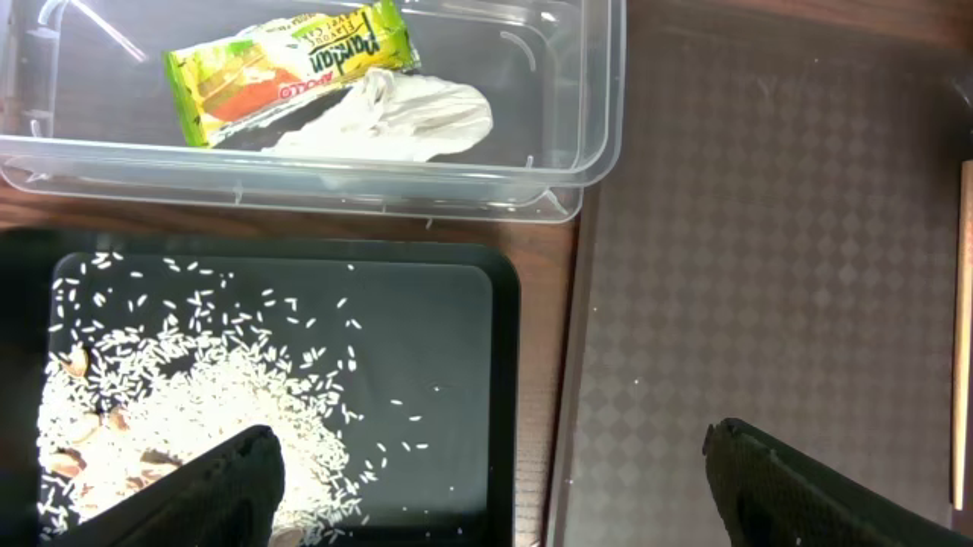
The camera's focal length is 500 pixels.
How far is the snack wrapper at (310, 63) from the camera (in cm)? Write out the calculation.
Real size ≈ 13.4 cm
Edges: (174, 104), (407, 34)
Size in pixels = sqrt((407 - 174)^2 + (104 - 34)^2) = 243 px
Distance from the camera = focal length * real size / size in pixels = 500 * 13.4 / 243 = 27.6 cm
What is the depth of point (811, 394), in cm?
32.6
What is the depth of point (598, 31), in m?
0.23
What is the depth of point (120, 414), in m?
0.27
